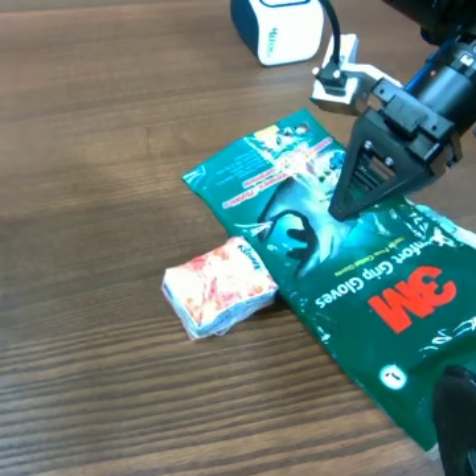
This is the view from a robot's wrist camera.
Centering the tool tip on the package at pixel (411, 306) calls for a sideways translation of 15 centimetres to the right.
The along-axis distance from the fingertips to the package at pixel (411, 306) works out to 19 centimetres.
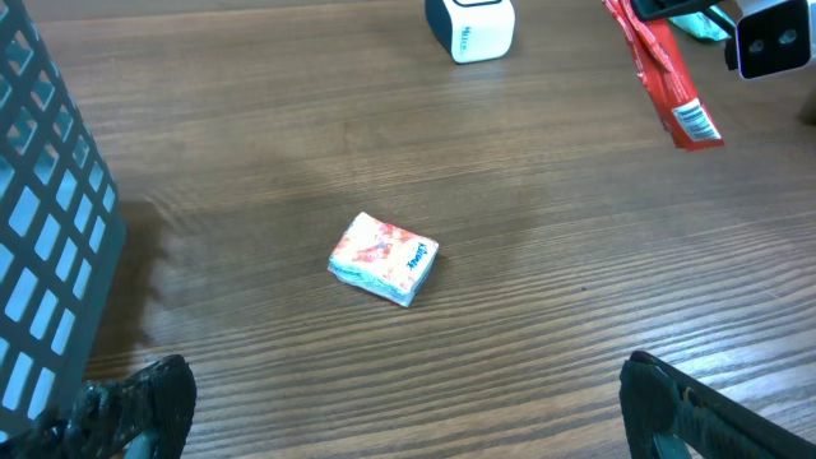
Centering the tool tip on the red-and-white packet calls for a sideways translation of 15 centimetres to the right.
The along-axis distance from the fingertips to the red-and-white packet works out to 18 centimetres.
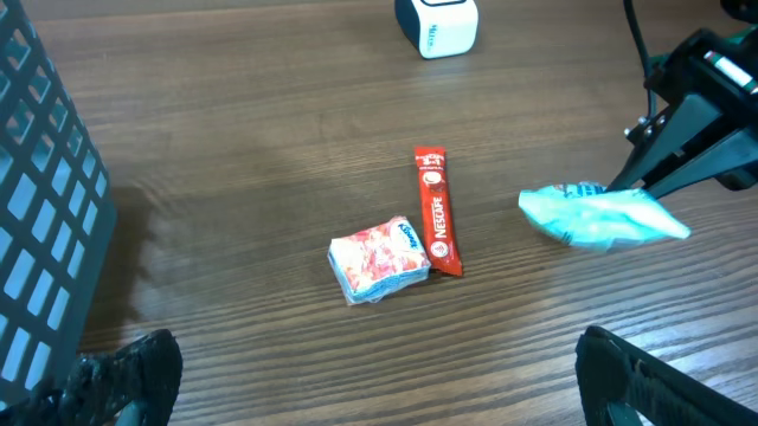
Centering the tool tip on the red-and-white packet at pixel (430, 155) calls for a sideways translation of 5 centimetres to the right.
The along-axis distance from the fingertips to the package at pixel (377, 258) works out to 19 centimetres.
